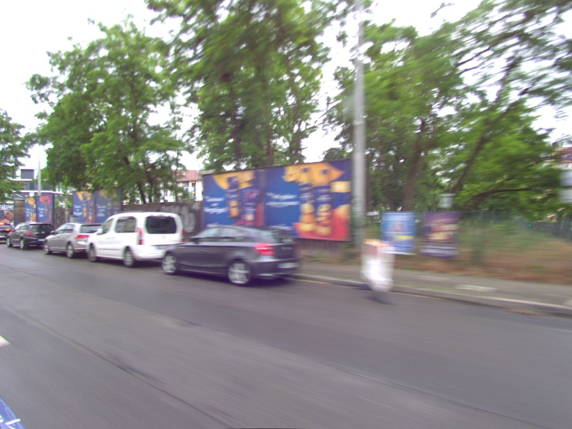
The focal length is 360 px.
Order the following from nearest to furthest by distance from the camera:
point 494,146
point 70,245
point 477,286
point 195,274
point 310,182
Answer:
point 477,286, point 195,274, point 310,182, point 70,245, point 494,146

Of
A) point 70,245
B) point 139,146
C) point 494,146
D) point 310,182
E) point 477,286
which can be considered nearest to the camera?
point 477,286

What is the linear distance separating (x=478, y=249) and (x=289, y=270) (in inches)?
192

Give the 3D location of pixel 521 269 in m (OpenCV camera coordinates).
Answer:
(5.48, 1.24, 8.63)

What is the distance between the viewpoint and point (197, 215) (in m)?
16.2

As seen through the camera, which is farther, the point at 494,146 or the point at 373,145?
the point at 373,145

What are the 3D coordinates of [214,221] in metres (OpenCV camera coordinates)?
(-3.10, 0.32, 15.33)

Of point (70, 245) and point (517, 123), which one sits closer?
point (70, 245)

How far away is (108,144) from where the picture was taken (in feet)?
56.1

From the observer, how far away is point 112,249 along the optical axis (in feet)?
38.4

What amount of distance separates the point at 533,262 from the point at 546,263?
34.1 inches

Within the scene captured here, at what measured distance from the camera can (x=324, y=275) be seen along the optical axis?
9922mm

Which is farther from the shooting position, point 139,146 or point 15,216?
point 15,216

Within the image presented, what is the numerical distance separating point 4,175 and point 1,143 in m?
7.66

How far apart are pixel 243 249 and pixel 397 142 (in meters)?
19.9

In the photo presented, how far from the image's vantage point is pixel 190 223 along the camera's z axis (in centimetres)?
1646

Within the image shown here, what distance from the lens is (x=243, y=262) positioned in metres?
7.95

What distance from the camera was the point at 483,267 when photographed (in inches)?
359

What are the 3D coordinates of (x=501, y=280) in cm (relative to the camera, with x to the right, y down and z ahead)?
(508, 151, 874)

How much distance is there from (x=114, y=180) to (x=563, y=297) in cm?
1853

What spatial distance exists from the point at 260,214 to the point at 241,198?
1240 millimetres

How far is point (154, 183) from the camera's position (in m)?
21.9

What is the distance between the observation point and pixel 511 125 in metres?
16.6
